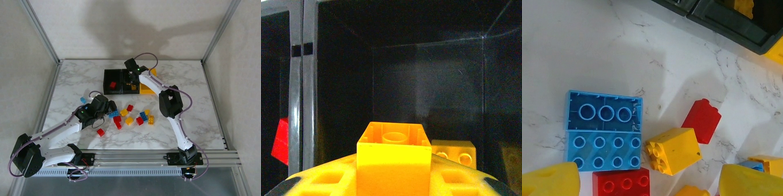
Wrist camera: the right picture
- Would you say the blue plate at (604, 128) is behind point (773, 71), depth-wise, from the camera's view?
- no
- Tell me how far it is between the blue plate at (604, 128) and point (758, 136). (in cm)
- 22.3 cm
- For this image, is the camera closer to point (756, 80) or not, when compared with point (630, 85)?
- no
